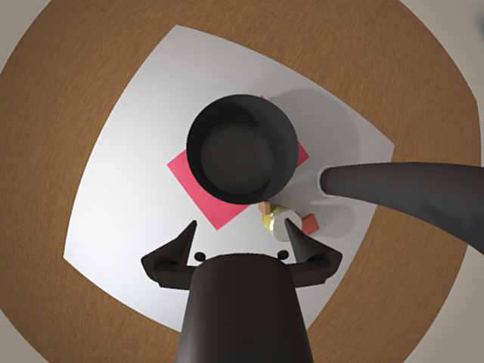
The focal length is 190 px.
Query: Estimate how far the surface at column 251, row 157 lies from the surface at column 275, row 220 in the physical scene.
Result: About 183mm.
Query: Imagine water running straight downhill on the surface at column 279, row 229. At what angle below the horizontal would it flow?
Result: About 0 degrees.
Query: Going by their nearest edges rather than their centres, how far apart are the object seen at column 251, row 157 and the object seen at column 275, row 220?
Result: About 37mm.
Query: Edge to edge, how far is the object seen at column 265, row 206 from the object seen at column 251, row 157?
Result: About 8mm.
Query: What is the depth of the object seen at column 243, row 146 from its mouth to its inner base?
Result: About 118mm.
